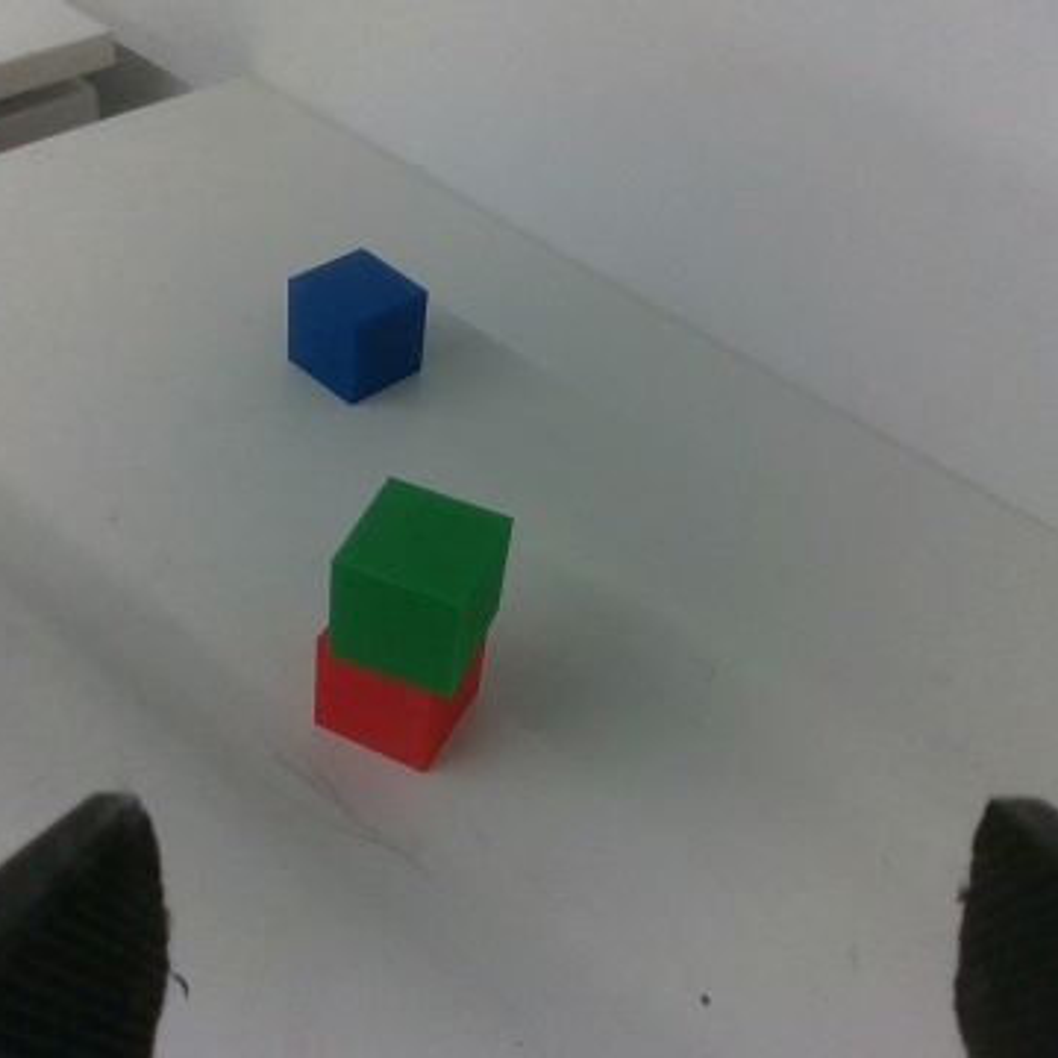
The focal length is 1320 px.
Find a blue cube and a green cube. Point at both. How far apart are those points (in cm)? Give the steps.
Blue cube: at (360, 304), depth ≈ 65.7 cm
Green cube: at (418, 568), depth ≈ 46.3 cm
Gap in the image plane ≈ 13.2 cm
Depth gap = 65.7 − 46.3 = 19.4 cm
Straight-line distance = √(gap in the image plane² + depth gap²) = √(13.2² + 19.4²) = 23.5 cm
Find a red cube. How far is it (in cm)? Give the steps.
Position in the image: (377, 709)
Opposite edges: (314, 696), (466, 707)
Size in the image = √((466 − 314)² + (707 − 696)²) = 152 px
Actual size ≈ 6.0 cm
Distance from the camera = focal length × actual size / size in the image = 1320 × 6.0 / 152 = 52.1 cm
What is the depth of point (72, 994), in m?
0.096
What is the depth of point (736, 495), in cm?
66.8
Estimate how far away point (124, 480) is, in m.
0.620
